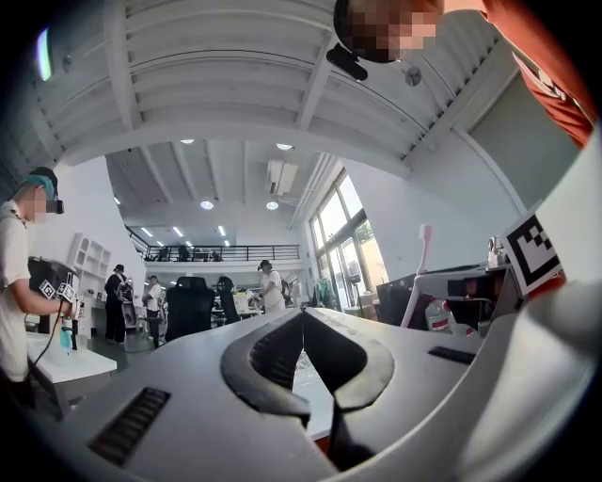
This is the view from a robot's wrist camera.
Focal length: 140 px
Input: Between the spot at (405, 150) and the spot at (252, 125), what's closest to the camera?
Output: The spot at (252, 125), I think.
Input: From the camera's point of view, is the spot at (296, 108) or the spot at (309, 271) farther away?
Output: The spot at (309, 271).
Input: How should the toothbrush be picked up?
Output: By its handle, gently
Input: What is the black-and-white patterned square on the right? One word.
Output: Marker
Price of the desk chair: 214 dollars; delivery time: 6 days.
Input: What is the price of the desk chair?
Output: The desk chair costs 214 dollars.
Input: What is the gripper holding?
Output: Nothing
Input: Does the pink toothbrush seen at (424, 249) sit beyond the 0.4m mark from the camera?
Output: no
